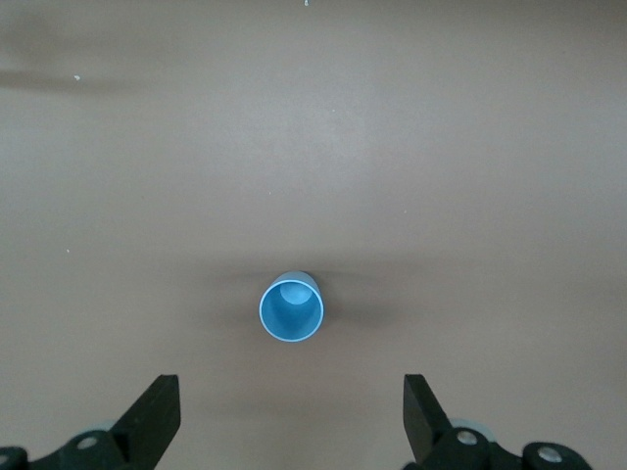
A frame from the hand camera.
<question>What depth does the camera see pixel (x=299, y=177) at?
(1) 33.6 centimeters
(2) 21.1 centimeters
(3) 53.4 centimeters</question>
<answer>3</answer>
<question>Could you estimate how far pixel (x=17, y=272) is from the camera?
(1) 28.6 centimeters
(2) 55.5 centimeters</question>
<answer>2</answer>
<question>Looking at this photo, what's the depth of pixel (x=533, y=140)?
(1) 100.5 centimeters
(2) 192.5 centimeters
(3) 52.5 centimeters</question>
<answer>3</answer>
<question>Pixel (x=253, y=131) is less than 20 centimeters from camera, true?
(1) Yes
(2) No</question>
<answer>2</answer>
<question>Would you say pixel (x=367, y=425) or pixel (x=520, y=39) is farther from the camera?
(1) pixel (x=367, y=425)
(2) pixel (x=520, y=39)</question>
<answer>1</answer>
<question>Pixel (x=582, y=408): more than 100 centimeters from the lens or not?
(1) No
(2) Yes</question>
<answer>1</answer>
